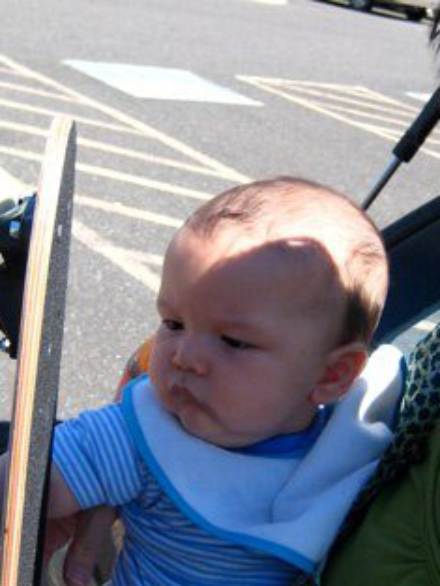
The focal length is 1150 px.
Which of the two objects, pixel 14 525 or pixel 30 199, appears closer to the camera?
pixel 14 525

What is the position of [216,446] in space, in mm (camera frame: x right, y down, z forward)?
(-5, 184, 1382)

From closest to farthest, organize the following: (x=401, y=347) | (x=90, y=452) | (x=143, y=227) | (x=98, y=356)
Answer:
(x=90, y=452) < (x=401, y=347) < (x=98, y=356) < (x=143, y=227)

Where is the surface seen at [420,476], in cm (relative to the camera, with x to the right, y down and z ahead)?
(21, 20, 123)

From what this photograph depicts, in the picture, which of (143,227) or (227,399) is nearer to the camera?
(227,399)

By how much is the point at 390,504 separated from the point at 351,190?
18.2 ft

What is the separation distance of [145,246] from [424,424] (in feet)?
11.6

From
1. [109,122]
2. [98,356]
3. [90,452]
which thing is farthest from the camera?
[109,122]

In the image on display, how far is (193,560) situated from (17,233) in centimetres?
45

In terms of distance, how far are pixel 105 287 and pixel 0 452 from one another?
129cm

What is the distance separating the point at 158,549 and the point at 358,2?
808 inches

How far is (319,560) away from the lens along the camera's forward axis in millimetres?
1262

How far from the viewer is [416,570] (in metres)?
1.10

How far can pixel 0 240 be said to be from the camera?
1.43 meters

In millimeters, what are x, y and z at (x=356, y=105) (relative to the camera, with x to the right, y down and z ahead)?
(1152, -1577, 9795)

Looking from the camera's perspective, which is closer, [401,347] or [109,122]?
[401,347]

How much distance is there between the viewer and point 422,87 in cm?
1207

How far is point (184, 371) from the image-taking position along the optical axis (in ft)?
4.51

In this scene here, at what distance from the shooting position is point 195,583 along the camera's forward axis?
1346mm

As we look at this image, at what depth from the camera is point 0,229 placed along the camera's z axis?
1421 millimetres

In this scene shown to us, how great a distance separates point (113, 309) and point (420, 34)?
584 inches

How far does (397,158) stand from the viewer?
2154 mm

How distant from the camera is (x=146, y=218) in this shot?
17.0 feet
